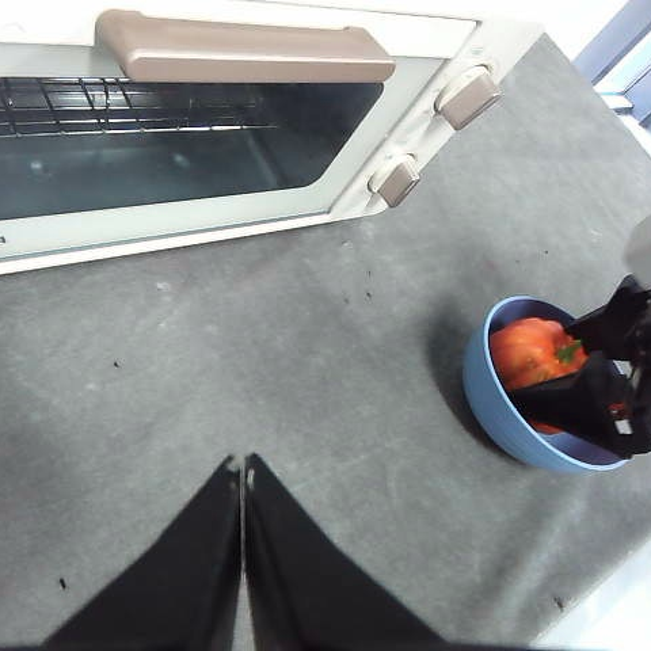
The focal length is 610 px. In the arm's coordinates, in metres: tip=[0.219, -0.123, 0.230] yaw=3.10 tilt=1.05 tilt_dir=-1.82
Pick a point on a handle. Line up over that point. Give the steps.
Handle: at (153, 48)
Where the gripper would land: (88, 642)
Error right in the image ≈ -0.032 m, after correcting for the viewing angle (in raw pixels, the point is right of the landing spot)
Error up in the image ≈ 0.155 m
Image right, in the arm's axes = (cos(yaw), sin(yaw)) = (cos(3.10), sin(3.10)) = (-0.999, 0.042)
Image up, in the arm's axes = (-sin(yaw), cos(yaw)) = (-0.042, -0.999)
Move = error right × image right + error up × image up = -0.032 × (-0.999, 0.042) + 0.155 × (-0.042, -0.999) = (0.025, -0.156) m
Goal = tip + move = (0.219, -0.123) + (0.025, -0.156) = (0.244, -0.279) m
Distance to move = √(0.025² + (-0.156)²) = 0.158 m
Lined up before the move (within 0.02 m)? 0.158 ≥ 0.02, so no
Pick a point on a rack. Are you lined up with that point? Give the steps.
Rack: at (57, 105)
Where the gripper would land: (88, 642)
Error right in the image ≈ -0.076 m
Error up in the image ≈ 0.301 m
Image right, in the arm's axes = (cos(yaw), sin(yaw)) = (cos(3.10), sin(3.10)) = (-0.999, 0.042)
Image up, in the arm's axes = (-sin(yaw), cos(yaw)) = (-0.042, -0.999)
Move = error right × image right + error up × image up = -0.076 × (-0.999, 0.042) + 0.301 × (-0.042, -0.999) = (0.063, -0.304) m
Goal = tip + move = (0.219, -0.123) + (0.063, -0.304) = (0.282, -0.427) m
Distance to move = √(0.063² + (-0.304)²) = 0.310 m
Lined up (within 0.02 m)? 0.310 ≥ 0.02, so no
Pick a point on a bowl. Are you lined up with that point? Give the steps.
Bowl: at (521, 437)
Where the gripper would land: (88, 642)
Error right in the image ≈ 0.259 m
Error up in the image ≈ 0.133 m
Image right, in the arm's axes = (cos(yaw), sin(yaw)) = (cos(3.10), sin(3.10)) = (-0.999, 0.042)
Image up, in the arm's axes = (-sin(yaw), cos(yaw)) = (-0.042, -0.999)
Move = error right × image right + error up × image up = 0.259 × (-0.999, 0.042) + 0.133 × (-0.042, -0.999) = (-0.264, -0.122) m
Goal = tip + move = (0.219, -0.123) + (-0.264, -0.122) = (-0.045, -0.245) m
Distance to move = √((-0.264)² + (-0.122)²) = 0.291 m
Lined up (within 0.02 m)? 0.291 ≥ 0.02, so no
